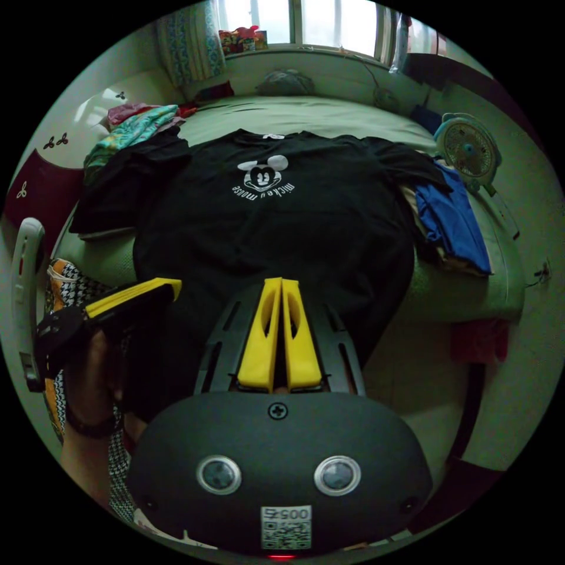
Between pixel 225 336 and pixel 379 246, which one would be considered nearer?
pixel 225 336

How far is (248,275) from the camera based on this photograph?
0.23 meters

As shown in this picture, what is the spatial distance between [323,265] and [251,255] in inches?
4.20

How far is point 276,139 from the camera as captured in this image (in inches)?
13.65

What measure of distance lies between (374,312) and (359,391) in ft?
0.61

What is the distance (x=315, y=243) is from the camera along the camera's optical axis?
9.30 inches

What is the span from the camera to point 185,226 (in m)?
0.27

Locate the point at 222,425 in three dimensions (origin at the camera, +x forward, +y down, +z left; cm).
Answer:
(3.9, 4.5, 2.0)

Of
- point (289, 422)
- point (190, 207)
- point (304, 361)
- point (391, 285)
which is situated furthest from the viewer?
point (190, 207)

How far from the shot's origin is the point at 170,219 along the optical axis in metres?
0.28

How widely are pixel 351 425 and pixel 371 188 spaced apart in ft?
1.19

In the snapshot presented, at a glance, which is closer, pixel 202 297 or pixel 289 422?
pixel 289 422

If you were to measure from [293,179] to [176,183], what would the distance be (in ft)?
0.96

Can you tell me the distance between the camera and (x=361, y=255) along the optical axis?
8.87 inches

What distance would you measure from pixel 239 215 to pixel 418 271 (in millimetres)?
321

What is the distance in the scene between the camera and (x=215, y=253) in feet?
0.81

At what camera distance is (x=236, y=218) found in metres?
0.26

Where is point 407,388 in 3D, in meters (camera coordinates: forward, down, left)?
(0.467, 0.410, -0.494)

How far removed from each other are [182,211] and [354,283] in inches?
13.72

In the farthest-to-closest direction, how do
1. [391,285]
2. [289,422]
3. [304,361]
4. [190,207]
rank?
[190,207], [391,285], [304,361], [289,422]

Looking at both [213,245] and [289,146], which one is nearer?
[213,245]

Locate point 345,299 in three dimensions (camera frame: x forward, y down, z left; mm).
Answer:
(210, 17, -82)

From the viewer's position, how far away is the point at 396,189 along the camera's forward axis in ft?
0.84
